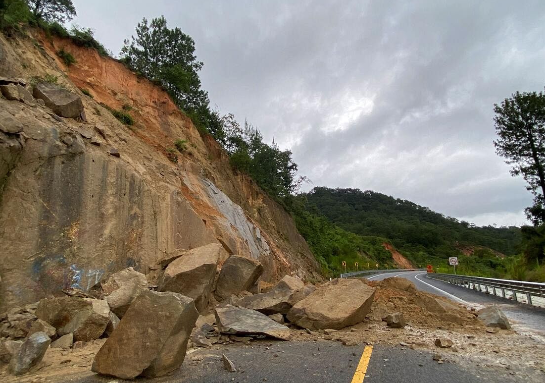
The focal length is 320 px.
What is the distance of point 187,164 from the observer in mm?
16397

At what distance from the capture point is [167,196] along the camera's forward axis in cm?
1172

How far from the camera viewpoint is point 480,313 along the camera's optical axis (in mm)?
7915

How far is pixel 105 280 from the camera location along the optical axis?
864 cm

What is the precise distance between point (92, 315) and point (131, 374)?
2706 millimetres

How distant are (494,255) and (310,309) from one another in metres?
78.9

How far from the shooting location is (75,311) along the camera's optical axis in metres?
6.38

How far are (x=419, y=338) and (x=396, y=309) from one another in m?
2.78

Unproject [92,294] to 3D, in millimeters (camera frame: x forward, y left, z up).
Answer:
(7866, 4351, -2480)

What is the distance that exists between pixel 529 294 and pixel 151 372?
12936mm

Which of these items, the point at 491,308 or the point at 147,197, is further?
the point at 147,197

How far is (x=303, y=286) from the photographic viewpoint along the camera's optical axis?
9.79 m

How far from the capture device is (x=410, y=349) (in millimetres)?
5351

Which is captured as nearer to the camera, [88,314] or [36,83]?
[88,314]

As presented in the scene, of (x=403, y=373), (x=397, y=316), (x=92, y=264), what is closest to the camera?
(x=403, y=373)

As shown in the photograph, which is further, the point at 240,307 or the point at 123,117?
the point at 123,117

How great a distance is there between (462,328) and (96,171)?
10.3 metres

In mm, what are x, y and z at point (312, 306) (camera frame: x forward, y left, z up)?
(7403, -902, -2627)

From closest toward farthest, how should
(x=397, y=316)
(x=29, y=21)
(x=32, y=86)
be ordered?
(x=397, y=316) < (x=32, y=86) < (x=29, y=21)

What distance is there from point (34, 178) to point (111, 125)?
18.3ft

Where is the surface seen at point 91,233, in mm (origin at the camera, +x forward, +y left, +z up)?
(8796, 4914, -1140)

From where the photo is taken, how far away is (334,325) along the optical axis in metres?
6.86

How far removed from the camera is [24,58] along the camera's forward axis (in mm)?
12102
